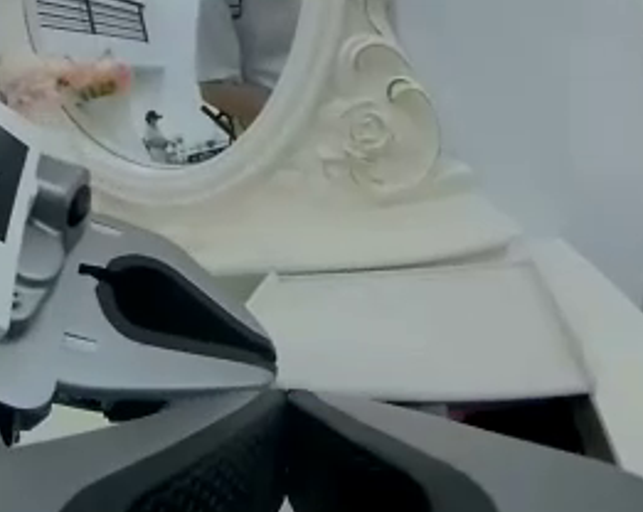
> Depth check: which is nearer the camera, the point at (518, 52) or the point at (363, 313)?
the point at (363, 313)
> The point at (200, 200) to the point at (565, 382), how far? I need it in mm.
444 mm
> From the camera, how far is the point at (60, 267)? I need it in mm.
117 mm
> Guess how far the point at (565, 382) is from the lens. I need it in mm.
187 mm
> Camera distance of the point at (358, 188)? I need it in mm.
455 mm
